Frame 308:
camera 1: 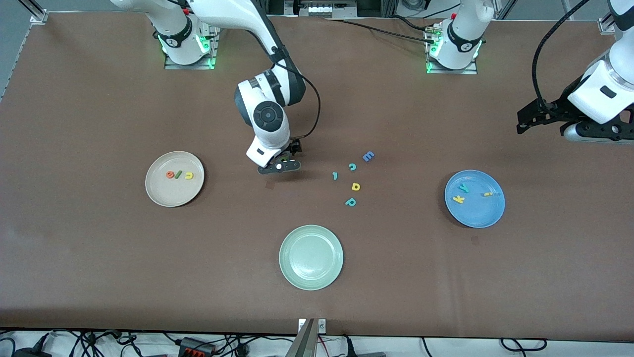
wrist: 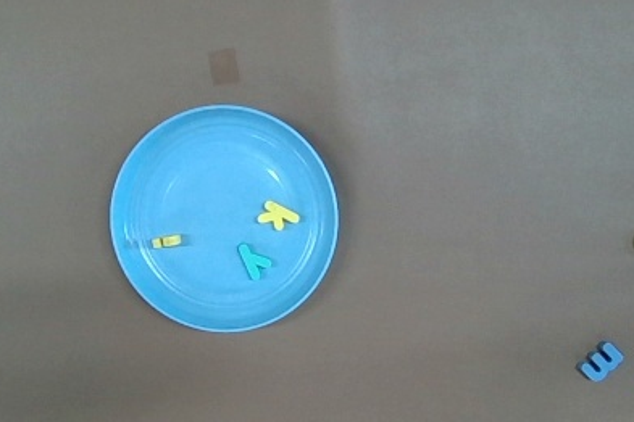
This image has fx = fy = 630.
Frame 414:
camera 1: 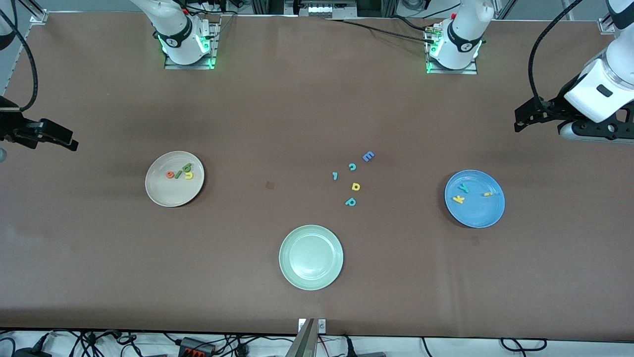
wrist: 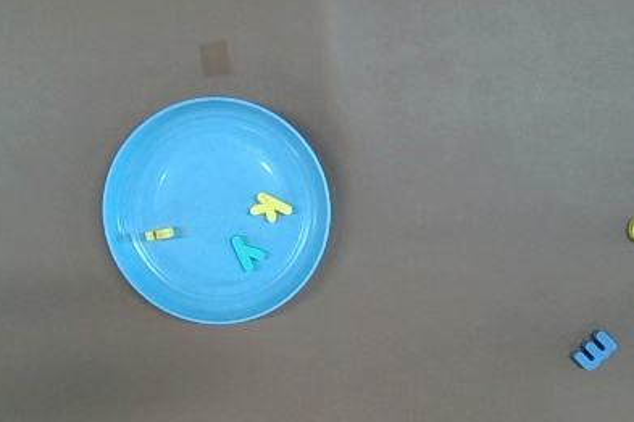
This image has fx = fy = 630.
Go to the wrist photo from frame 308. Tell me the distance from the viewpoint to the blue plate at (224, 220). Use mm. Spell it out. Five hundred fifty-nine millimetres
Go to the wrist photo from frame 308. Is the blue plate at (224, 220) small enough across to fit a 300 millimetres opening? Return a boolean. True
